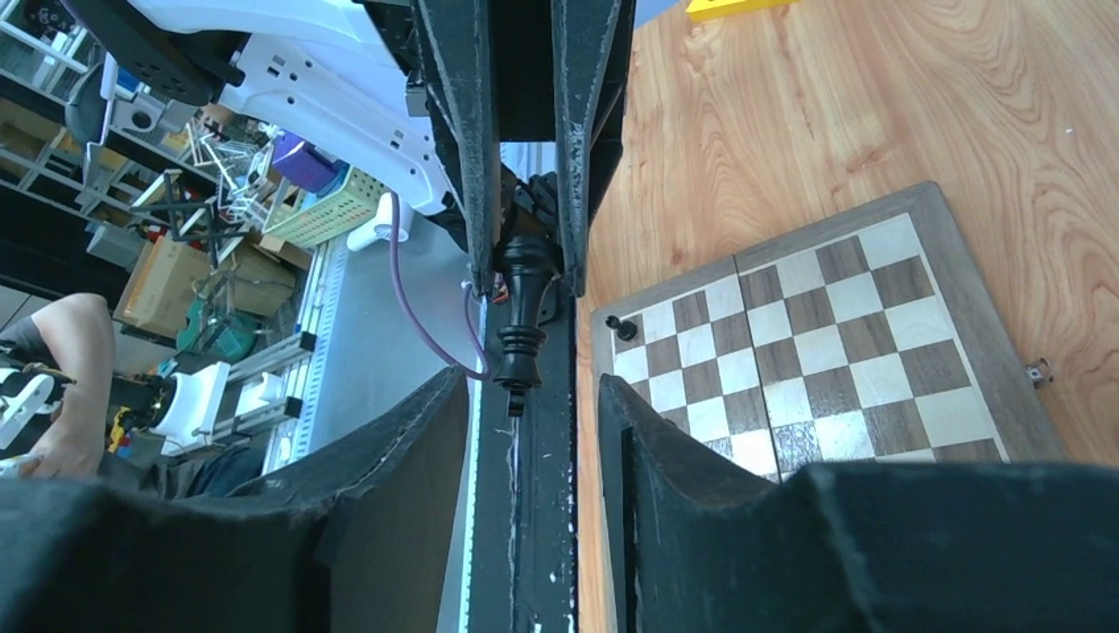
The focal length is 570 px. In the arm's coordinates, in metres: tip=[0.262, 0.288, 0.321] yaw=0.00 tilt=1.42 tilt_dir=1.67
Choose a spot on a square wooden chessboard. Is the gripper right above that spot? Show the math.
Square wooden chessboard: pixel (817, 352)
Going straight down, the gripper lands at: (531, 381)
Offset right in the picture ~ 0.027 m
Offset up in the picture ~ 0.108 m
Picture right, in the arm's axes = (cos(yaw), sin(yaw)) = (cos(0.00), sin(0.00)) = (1.000, 0.000)
Picture up, in the arm's axes = (-sin(yaw), cos(yaw)) = (0.000, 1.000)
Move = offset right * picture right + offset up * picture up = 0.027 * (1.000, 0.000) + 0.108 * (0.000, 1.000) = (0.027, 0.108) m
Target = tip + move = (0.262, 0.288) + (0.027, 0.108) = (0.289, 0.396) m
Length of the move = sqrt(0.027**2 + 0.108**2) = 0.111 m
Lined up (within 0.02 m)? 0.111 >= 0.02, so no
